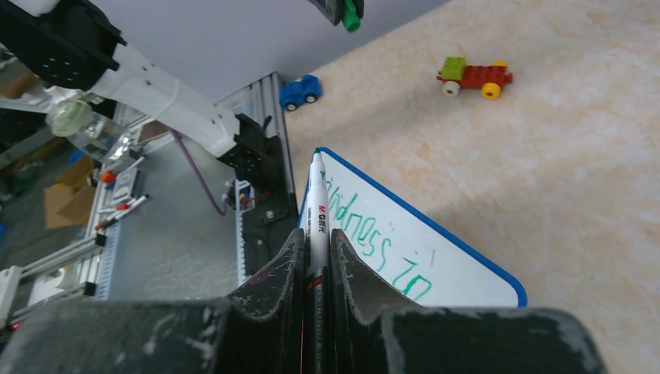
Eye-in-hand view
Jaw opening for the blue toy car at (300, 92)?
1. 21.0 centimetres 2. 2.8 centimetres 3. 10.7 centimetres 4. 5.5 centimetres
4. 5.5 centimetres
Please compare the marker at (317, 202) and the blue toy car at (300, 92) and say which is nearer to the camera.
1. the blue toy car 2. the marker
2. the marker
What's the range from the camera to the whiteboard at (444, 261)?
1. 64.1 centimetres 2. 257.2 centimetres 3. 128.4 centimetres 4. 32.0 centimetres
4. 32.0 centimetres
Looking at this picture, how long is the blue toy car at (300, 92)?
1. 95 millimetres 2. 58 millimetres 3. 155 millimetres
1. 95 millimetres
